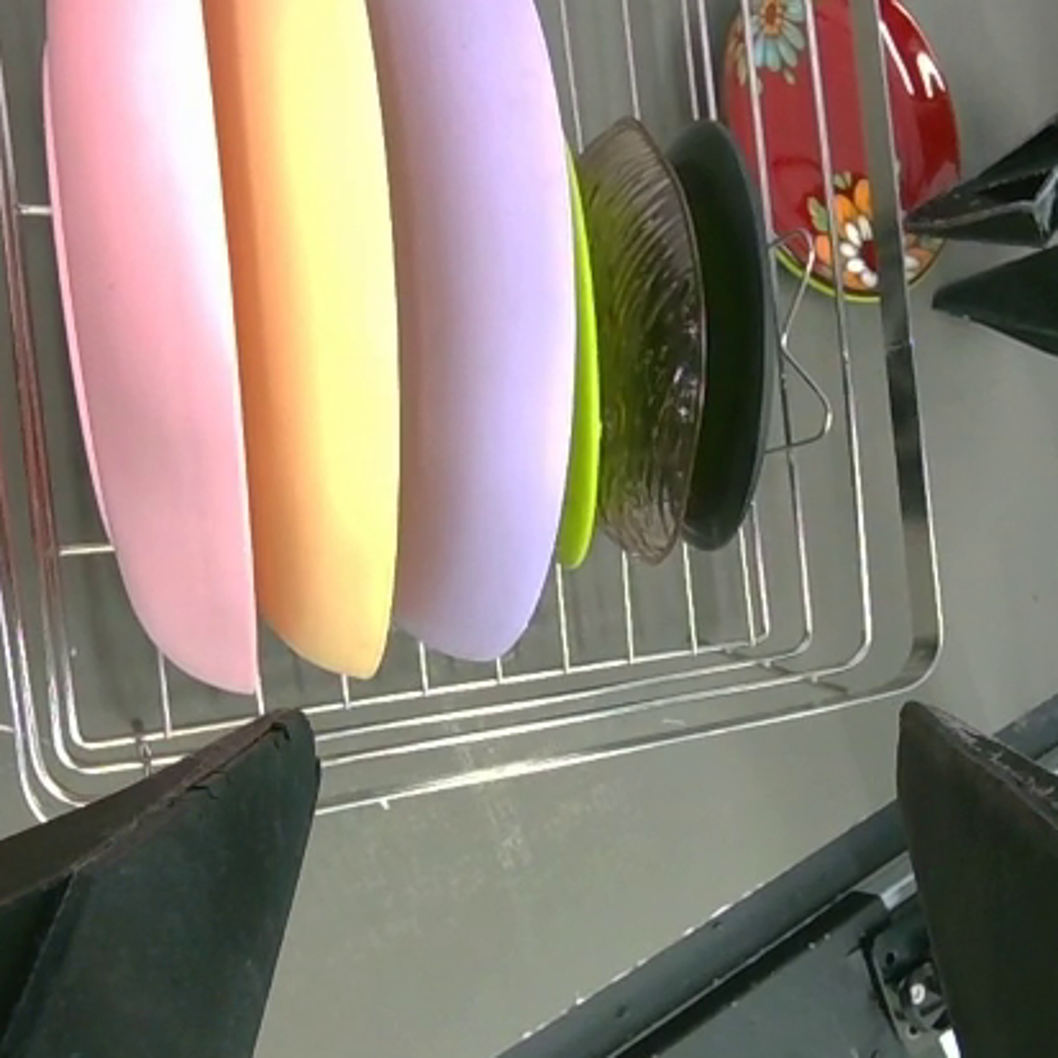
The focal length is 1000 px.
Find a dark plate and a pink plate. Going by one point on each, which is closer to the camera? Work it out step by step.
Dark plate: at (744, 354), depth ≈ 30.4 cm
Pink plate: at (129, 85), depth ≈ 16.6 cm
Compare the depths: 16.6 < 30.4
Closer: pink plate
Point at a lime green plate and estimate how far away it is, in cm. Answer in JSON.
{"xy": [590, 482], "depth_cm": 28.9}
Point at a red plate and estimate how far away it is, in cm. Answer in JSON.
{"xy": [926, 119], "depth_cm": 50.9}
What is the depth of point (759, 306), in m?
0.30
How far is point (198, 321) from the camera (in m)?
0.17
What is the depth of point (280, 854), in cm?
13.4
